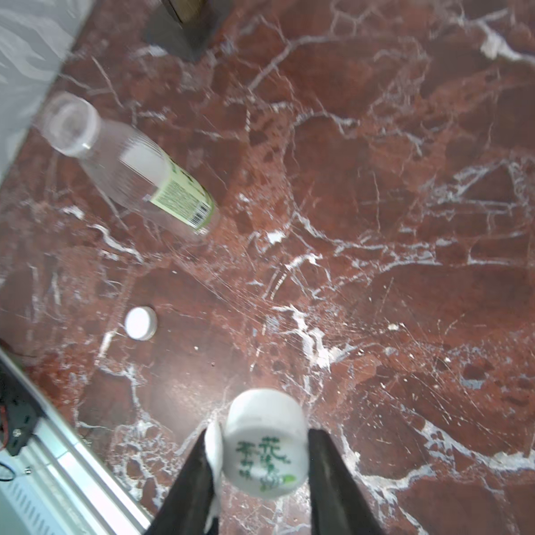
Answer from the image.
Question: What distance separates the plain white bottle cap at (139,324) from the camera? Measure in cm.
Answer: about 38.6 centimeters

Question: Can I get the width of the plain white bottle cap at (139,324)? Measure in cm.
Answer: about 4.5 centimeters

